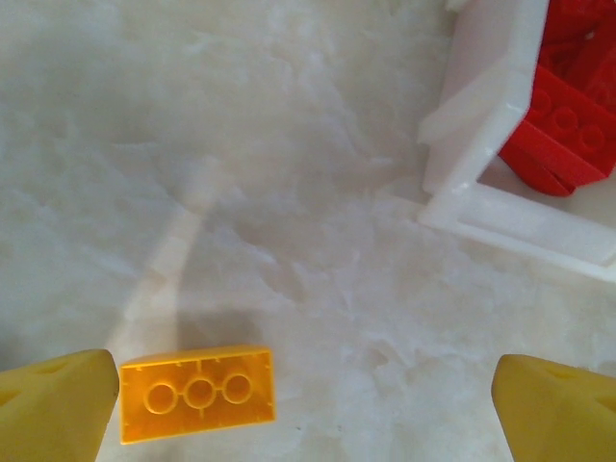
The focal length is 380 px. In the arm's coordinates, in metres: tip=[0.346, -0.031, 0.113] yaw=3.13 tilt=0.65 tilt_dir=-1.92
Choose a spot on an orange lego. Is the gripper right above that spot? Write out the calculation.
Orange lego: at (199, 390)
Where the gripper would land: (255, 331)
Error right in the image ~ -0.026 m
Error up in the image ~ -0.023 m
Image right, in the arm's axes = (cos(yaw), sin(yaw)) = (cos(3.13), sin(3.13)) = (-1.000, 0.012)
Image up, in the arm's axes = (-sin(yaw), cos(yaw)) = (-0.012, -1.000)
Move = error right * image right + error up * image up = -0.026 * (-1.000, 0.012) + (-0.023) * (-0.012, -1.000) = (0.026, 0.023) m
Target = tip + move = (0.346, -0.031) + (0.026, 0.023) = (0.372, -0.008) m
Distance to move = sqrt(0.026**2 + 0.023**2) = 0.035 m
Lined up (within 0.02 m)? 0.035 >= 0.02, so no
